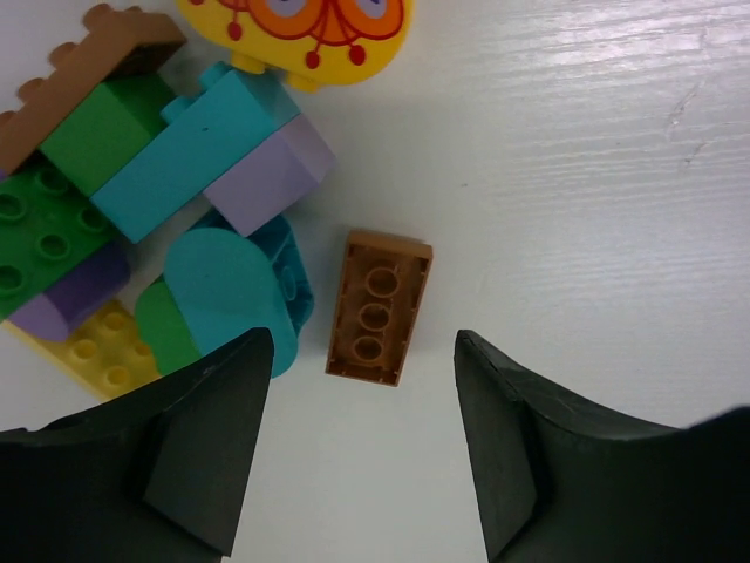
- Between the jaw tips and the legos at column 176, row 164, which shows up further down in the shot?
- The jaw tips are further down in the shot.
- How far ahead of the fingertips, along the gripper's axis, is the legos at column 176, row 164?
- 0.031m.
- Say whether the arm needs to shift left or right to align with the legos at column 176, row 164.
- Left, judging by the image.
